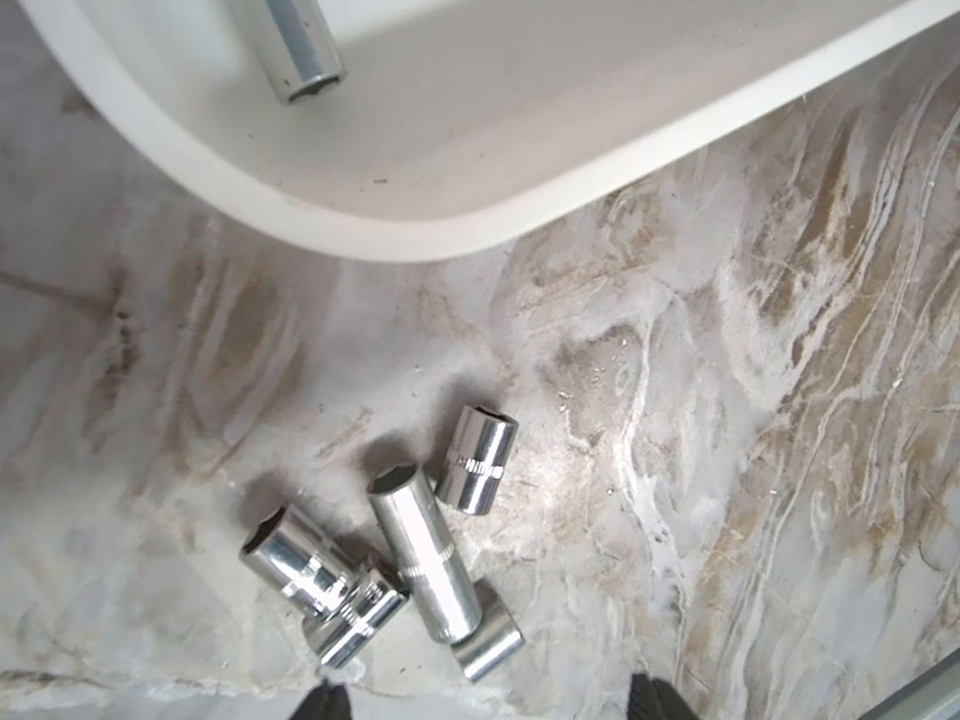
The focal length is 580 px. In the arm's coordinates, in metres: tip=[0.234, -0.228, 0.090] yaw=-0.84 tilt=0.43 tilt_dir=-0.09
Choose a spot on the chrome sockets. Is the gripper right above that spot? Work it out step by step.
Chrome sockets: pixel (425, 567)
Spot straight below the gripper: (418, 543)
Offset right in the image ≈ 0.002 m
Offset up in the image ≈ -0.007 m
Image right, in the arm's axes = (cos(yaw), sin(yaw)) = (cos(-0.84), sin(-0.84)) = (0.667, -0.745)
Image up, in the arm's axes = (-sin(yaw), cos(yaw)) = (0.745, 0.667)
Move = offset right × image right + offset up × image up = 0.002 × (0.667, -0.745) + (-0.007) × (0.745, 0.667) = (-0.004, -0.006) m
Target = tip + move = (0.234, -0.228) + (-0.004, -0.006) = (0.230, -0.234) m
Distance to move = √((-0.004)² + (-0.006)²) = 0.007 m
Lined up (within 0.02 m)? 0.007 < 0.02, so yes
